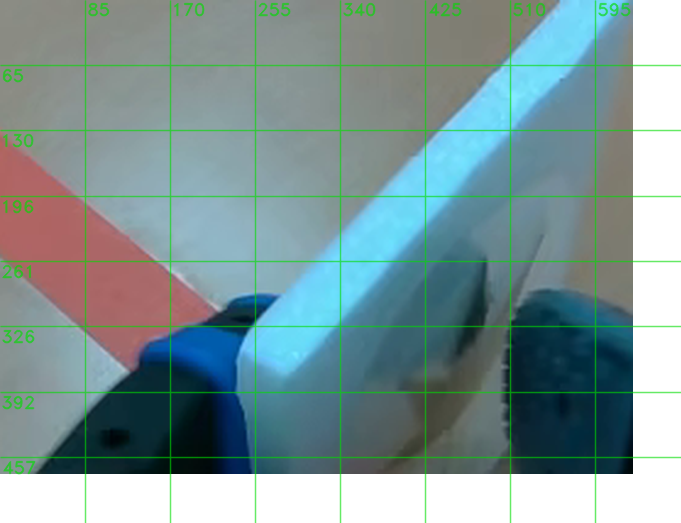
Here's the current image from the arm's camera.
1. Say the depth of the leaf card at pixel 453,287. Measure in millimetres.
about 100 mm
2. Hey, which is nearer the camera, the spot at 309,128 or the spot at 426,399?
the spot at 426,399
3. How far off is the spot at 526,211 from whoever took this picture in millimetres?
about 109 mm
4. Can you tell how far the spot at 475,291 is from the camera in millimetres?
about 108 mm
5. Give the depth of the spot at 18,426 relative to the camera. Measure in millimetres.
about 161 mm
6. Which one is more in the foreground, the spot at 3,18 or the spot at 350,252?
the spot at 350,252
